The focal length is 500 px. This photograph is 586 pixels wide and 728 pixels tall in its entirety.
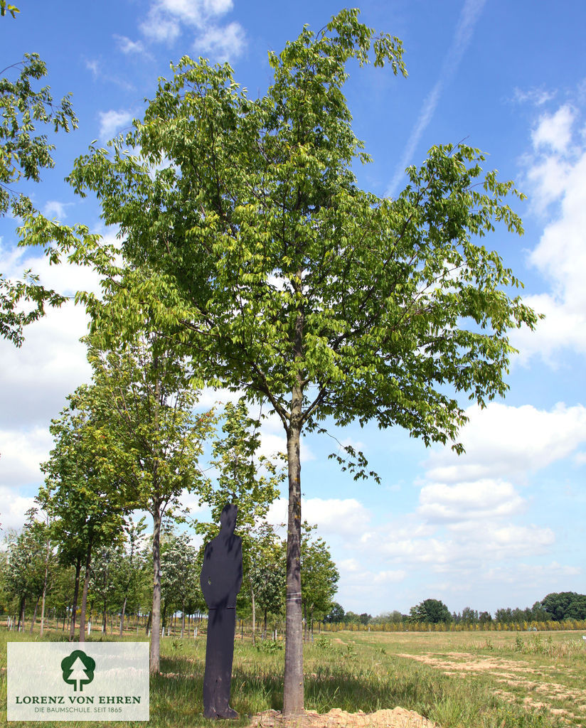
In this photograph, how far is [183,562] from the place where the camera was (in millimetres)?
42188

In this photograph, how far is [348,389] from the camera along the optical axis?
914 centimetres

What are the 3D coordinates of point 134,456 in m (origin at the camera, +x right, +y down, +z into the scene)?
(-4.72, 2.77, 14.95)

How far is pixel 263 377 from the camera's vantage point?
9.48 m

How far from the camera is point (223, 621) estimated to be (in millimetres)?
8406

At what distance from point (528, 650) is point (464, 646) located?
7.48m

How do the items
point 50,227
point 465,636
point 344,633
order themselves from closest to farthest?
point 50,227, point 465,636, point 344,633

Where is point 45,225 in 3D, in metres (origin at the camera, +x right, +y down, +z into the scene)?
(-4.01, -2.24, 8.11)

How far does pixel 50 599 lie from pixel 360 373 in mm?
48088

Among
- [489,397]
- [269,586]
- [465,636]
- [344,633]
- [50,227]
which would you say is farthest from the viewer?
[344,633]

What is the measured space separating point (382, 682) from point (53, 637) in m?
22.1

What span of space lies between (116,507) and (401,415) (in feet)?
36.0

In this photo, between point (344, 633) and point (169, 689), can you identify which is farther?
point (344, 633)

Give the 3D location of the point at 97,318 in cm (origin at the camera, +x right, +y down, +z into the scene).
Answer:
(-314, -73, 806)

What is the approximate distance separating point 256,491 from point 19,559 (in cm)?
2905

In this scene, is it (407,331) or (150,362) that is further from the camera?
(150,362)

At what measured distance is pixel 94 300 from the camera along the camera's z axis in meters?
8.13

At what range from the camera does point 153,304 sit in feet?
26.3

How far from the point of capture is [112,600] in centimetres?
4806

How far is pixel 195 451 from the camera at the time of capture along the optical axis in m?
15.7

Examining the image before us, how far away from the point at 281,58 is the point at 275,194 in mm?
3031

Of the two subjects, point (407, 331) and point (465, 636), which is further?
point (465, 636)

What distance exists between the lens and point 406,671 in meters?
15.9
